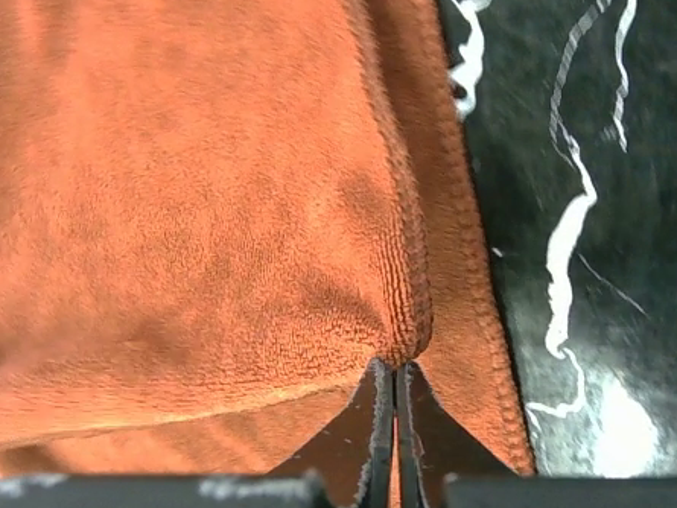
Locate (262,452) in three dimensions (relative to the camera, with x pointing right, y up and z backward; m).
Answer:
(-0.027, -0.072, -0.215)

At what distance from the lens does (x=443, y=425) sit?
0.097 metres

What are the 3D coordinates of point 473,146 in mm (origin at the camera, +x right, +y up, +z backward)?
(40, 31, -174)

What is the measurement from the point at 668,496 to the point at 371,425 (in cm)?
7.0

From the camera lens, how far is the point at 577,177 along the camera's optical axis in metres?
0.161

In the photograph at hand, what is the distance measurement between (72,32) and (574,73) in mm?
172

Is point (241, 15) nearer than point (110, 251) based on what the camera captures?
Yes

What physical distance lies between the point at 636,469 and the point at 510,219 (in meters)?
0.086

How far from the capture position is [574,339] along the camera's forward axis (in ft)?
0.560

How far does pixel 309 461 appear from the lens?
0.084 meters

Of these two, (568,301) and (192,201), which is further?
(192,201)

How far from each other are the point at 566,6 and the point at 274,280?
0.367 ft

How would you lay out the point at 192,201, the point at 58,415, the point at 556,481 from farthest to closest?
the point at 58,415 > the point at 192,201 > the point at 556,481

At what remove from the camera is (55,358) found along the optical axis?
225 millimetres

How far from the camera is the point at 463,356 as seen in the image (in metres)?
0.182

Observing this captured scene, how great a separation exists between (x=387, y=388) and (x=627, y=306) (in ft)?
0.277

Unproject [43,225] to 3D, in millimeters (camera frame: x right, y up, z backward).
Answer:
(-109, 10, -235)

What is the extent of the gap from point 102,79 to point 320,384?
0.133 meters

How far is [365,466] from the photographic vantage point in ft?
0.264

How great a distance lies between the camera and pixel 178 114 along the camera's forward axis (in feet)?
0.675

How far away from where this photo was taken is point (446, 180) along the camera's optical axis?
0.576 feet

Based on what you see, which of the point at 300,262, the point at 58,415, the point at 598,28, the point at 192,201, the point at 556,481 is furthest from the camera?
the point at 58,415

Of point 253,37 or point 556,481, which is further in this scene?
point 253,37
